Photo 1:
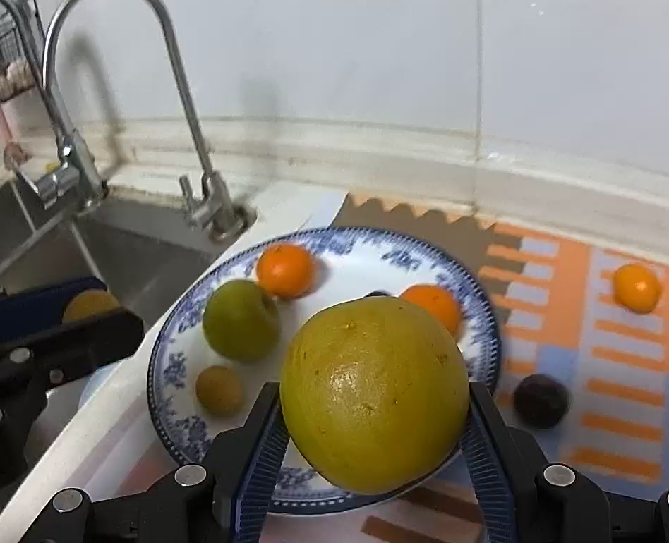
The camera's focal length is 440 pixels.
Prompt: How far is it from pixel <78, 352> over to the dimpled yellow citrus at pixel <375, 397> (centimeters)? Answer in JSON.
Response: {"value_cm": 9.8}

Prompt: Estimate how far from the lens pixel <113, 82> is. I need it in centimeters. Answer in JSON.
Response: {"value_cm": 50.5}

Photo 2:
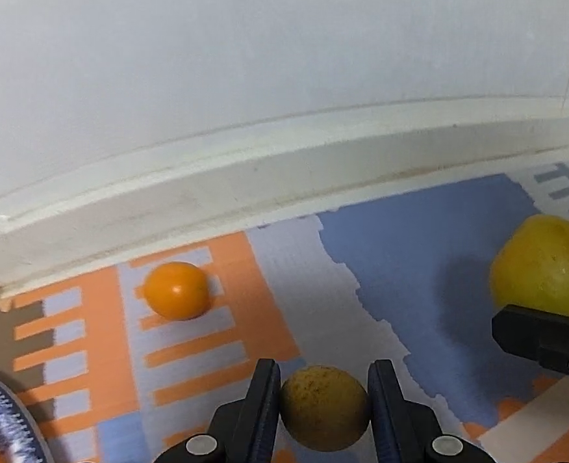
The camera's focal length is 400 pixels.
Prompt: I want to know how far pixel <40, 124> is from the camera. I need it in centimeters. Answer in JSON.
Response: {"value_cm": 20.9}

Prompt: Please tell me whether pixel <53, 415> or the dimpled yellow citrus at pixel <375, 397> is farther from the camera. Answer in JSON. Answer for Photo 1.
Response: {"value": "pixel <53, 415>"}

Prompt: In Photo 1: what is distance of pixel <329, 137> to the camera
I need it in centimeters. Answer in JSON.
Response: {"value_cm": 39.8}

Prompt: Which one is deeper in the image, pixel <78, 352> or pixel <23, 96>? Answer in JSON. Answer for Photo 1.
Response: {"value": "pixel <23, 96>"}

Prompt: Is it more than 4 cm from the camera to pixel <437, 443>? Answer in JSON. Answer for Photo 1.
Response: {"value": true}

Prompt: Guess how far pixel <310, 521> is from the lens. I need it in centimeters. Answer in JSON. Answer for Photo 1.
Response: {"value_cm": 18.5}

